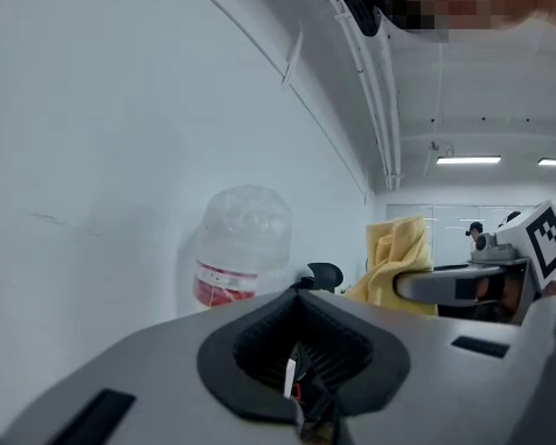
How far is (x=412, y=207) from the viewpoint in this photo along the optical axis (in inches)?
117.00

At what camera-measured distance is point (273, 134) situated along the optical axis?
2.478 feet

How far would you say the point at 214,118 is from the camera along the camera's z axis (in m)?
0.51

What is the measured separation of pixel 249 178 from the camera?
663mm

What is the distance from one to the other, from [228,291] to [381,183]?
3.75 metres

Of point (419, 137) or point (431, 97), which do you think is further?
point (419, 137)

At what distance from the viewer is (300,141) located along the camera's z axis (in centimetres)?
94.6

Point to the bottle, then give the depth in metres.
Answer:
[242, 249], 0.363 metres

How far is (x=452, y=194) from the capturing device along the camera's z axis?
251.5cm

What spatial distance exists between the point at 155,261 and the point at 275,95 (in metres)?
0.84

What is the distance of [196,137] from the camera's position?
47.8 cm

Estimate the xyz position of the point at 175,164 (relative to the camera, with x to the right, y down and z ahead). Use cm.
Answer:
(-28.6, -15.7, 44.1)

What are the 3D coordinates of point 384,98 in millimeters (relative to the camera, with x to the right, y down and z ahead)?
(996, -1160, 1246)

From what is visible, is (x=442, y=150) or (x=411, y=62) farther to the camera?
(x=442, y=150)

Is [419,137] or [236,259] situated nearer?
[236,259]

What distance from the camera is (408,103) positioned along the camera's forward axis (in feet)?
6.16

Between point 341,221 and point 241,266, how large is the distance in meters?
1.42

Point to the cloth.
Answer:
(396, 265)

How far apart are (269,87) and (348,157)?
4.306 ft
